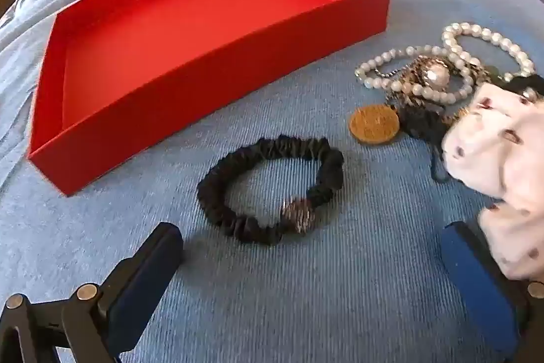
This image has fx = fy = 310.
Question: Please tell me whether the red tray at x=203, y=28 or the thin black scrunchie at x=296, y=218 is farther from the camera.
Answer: the red tray

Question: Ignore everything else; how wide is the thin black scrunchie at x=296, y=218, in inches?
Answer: about 2.3 in

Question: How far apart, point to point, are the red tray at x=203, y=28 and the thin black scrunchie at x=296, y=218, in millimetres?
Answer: about 177 mm

